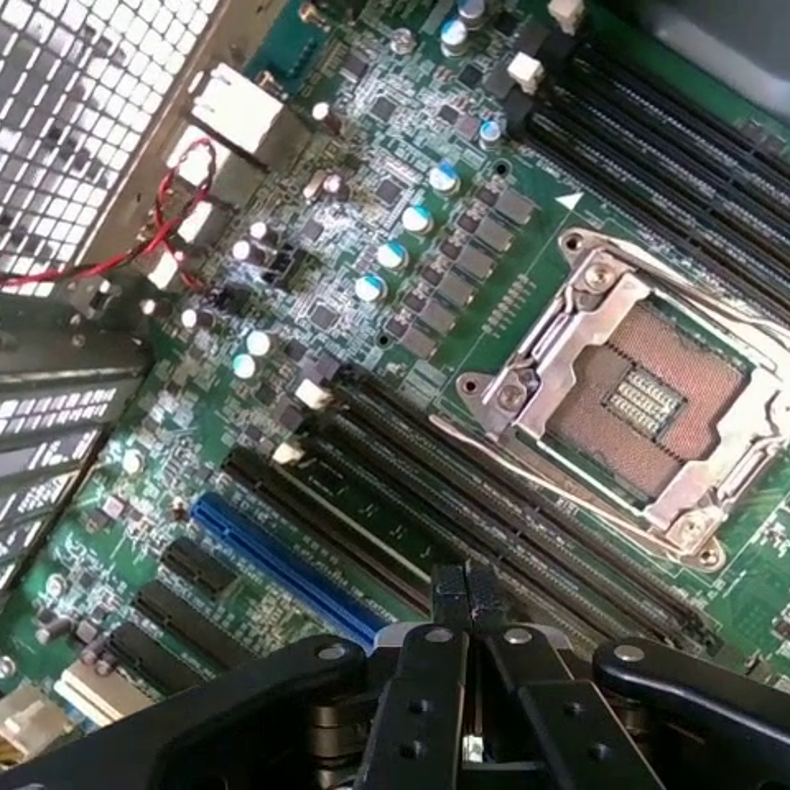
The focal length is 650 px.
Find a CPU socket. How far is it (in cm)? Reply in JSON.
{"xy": [649, 395], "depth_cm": 20.4}
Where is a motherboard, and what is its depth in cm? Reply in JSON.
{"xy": [539, 313], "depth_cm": 20.7}
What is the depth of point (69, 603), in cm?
24.2
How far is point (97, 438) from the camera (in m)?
0.229
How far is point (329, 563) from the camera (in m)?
0.225
